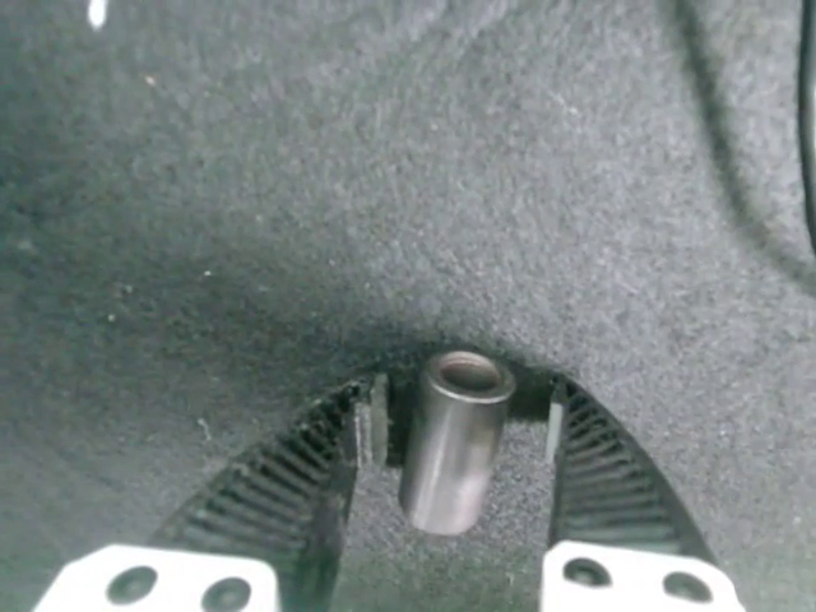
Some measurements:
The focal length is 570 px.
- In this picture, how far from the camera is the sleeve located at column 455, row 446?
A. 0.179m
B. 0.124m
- B
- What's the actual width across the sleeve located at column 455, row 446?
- 0.019m
